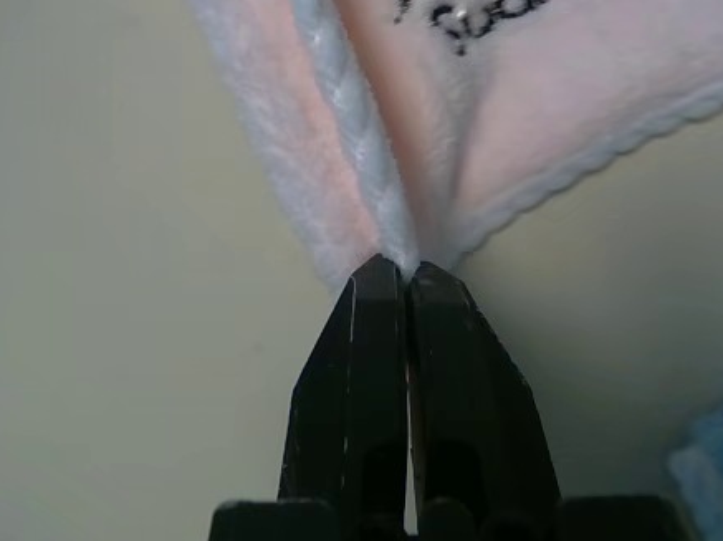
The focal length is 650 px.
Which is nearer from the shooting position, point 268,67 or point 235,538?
point 235,538

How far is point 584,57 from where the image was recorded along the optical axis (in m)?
0.15

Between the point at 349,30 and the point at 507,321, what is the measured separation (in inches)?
3.07

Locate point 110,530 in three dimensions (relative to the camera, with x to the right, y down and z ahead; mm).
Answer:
(-63, 65, 165)

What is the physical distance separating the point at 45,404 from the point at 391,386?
0.11 m

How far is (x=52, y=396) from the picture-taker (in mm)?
164

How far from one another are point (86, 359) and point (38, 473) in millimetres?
32

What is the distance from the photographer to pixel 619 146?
15.8cm

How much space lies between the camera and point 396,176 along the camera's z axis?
13.1 cm

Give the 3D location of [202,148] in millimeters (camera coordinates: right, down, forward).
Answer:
(-40, -31, 160)

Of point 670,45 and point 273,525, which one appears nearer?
point 273,525

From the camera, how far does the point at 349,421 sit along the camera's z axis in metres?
0.08

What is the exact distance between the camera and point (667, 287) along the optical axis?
0.521ft

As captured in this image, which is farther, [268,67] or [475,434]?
[268,67]

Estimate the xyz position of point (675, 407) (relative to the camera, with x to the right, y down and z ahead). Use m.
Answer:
(0.074, 0.032, 0.160)

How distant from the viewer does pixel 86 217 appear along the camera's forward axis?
16.2cm

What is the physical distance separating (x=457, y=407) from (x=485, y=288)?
7.7 cm

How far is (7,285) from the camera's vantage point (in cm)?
16.3

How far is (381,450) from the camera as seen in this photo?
0.268ft

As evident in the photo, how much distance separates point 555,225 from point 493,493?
97 millimetres
